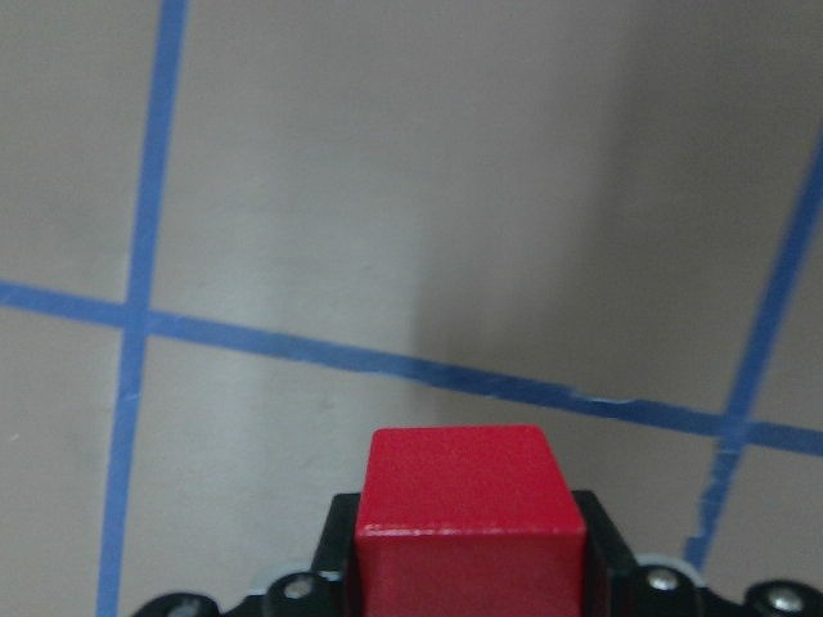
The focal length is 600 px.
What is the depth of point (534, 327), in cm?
22.6
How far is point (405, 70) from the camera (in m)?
0.21
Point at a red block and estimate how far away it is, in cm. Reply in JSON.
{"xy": [470, 530], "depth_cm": 12.5}
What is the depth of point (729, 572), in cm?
23.8
